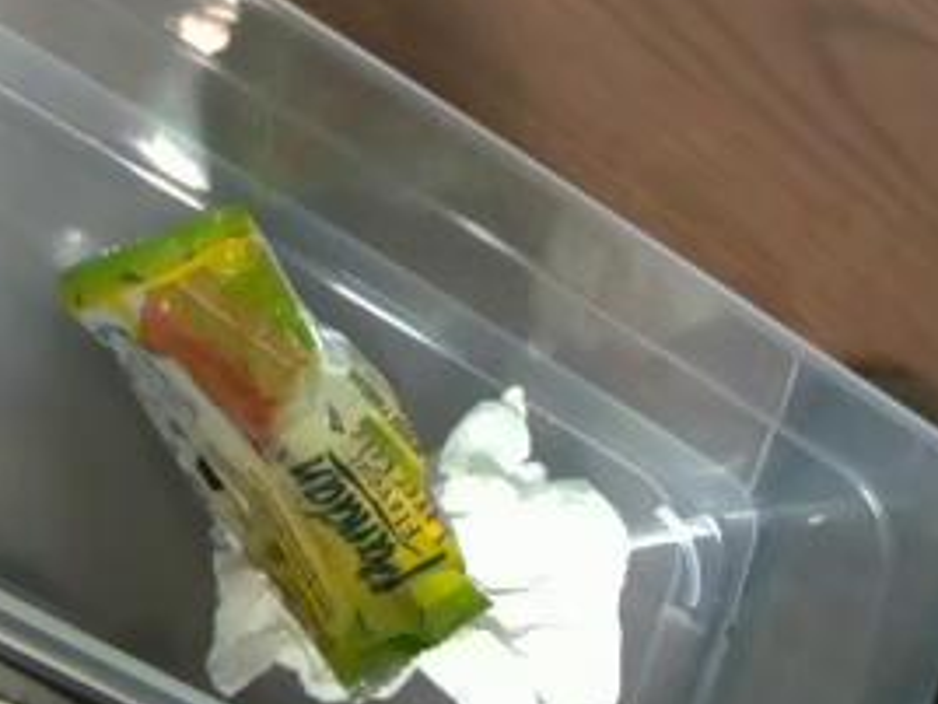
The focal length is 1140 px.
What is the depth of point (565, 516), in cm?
30.8
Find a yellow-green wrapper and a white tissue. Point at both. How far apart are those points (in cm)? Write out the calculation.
Yellow-green wrapper: at (271, 408), depth ≈ 29.3 cm
White tissue: at (523, 670), depth ≈ 29.9 cm
Difference across the image ≈ 9.5 cm
Depth difference = 29.9 - 29.3 = 0.6 cm
Total distance = √(difference across the image² + depth difference²) = √(9.5² + 0.6²) = 9.5 cm
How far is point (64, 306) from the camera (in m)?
0.309
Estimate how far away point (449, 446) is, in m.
0.300
